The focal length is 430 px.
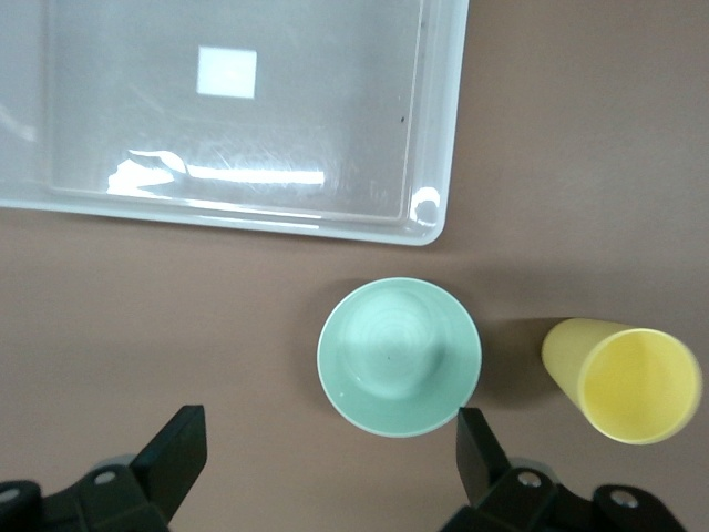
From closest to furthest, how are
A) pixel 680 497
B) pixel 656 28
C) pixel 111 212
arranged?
pixel 111 212 < pixel 656 28 < pixel 680 497

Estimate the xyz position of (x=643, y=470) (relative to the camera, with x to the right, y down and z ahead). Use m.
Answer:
(0.245, 0.172, 0.366)

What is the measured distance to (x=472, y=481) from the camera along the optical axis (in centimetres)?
12.9

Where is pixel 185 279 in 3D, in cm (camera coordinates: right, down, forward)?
(-14.1, 0.7, 35.0)

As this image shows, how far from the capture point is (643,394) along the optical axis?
0.306 meters

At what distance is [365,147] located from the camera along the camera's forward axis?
33.9 cm

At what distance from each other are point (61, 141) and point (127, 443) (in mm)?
256

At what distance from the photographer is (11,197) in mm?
305

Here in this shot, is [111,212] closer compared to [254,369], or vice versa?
[111,212]

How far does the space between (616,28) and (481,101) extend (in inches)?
4.59

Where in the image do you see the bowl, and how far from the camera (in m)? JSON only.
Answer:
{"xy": [399, 356], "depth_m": 0.358}

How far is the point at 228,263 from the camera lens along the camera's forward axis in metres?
0.349

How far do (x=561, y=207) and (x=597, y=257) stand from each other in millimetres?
51

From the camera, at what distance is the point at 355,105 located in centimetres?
33.6

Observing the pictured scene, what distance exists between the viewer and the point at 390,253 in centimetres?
34.8

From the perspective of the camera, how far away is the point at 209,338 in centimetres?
35.5

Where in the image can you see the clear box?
[439, 133]

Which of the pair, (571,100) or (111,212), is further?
(571,100)

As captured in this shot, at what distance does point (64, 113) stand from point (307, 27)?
0.204 m

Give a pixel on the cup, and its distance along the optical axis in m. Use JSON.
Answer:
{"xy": [623, 380], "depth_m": 0.324}
